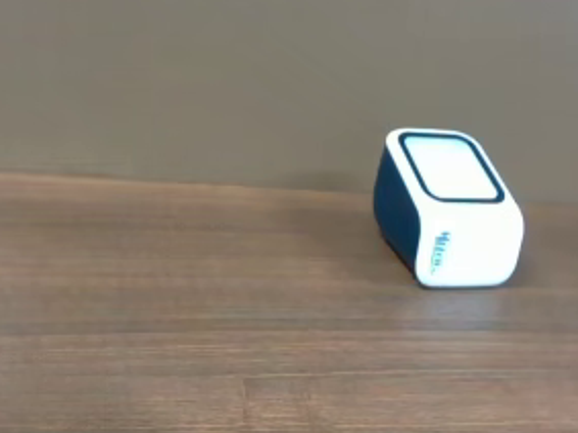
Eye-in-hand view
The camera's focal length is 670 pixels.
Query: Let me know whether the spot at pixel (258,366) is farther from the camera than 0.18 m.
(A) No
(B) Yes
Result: B
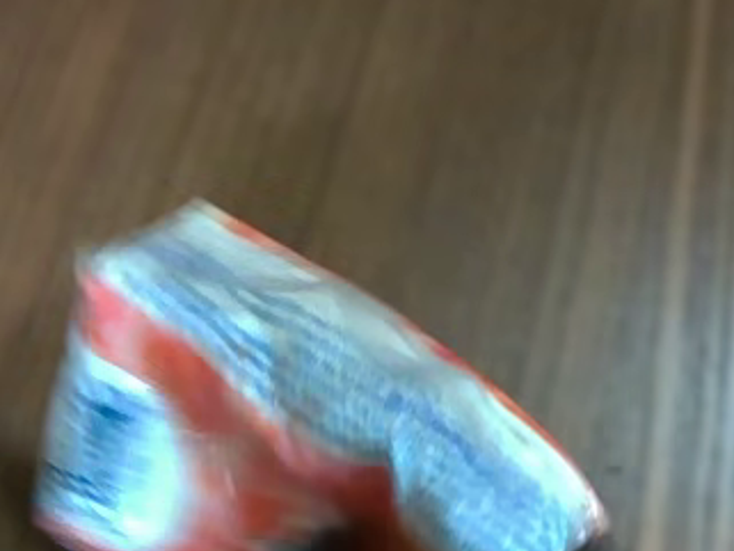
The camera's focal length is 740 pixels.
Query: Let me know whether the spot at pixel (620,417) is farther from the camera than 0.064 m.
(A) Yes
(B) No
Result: A
